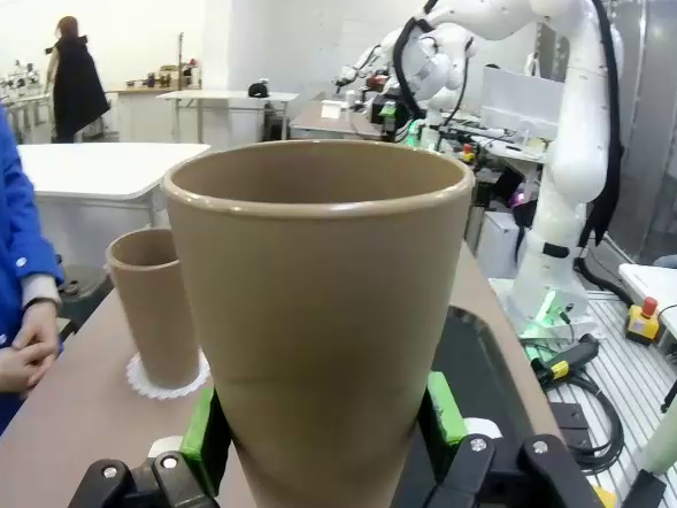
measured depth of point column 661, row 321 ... 801 millimetres
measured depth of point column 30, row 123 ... 3673 millimetres
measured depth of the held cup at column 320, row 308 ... 77 millimetres
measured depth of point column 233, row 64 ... 3266 millimetres
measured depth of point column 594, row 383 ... 660 millimetres
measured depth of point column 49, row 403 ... 353 millimetres
